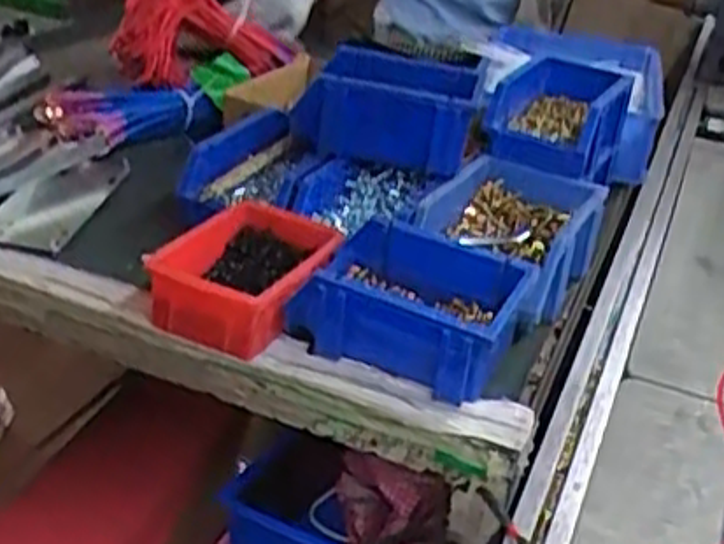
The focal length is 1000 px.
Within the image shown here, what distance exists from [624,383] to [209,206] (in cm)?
37.5

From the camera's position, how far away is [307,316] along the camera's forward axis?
74.1 cm

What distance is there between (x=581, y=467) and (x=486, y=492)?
79 mm

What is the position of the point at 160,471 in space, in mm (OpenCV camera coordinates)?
(-236, 233, 1180)

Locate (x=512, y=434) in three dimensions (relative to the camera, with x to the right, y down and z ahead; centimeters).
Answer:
(10.2, 11.0, 67.7)

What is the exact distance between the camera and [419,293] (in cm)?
78.9

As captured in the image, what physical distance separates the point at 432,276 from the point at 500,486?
18.0 cm

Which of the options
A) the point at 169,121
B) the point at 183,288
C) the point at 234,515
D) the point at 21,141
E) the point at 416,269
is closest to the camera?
the point at 183,288

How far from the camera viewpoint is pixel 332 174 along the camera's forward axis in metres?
0.92

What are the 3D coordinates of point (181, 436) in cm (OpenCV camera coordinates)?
(-20.9, 19.0, 116.7)

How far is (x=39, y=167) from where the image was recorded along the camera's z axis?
0.96 meters

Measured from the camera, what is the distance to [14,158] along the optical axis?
0.98 m

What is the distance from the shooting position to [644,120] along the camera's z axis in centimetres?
107.8

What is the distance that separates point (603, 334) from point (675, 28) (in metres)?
0.91

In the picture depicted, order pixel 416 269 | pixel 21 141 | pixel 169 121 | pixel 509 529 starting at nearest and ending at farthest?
pixel 509 529 < pixel 416 269 < pixel 21 141 < pixel 169 121

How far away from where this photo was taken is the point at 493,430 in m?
0.68

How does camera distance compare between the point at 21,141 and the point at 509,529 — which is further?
the point at 21,141

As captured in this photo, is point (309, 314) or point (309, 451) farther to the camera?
point (309, 451)

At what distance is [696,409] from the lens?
2.498ft

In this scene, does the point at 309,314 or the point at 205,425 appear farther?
the point at 205,425

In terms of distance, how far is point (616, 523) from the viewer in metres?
0.65

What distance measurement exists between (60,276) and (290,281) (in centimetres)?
17.8

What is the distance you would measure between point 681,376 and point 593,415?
0.317 feet
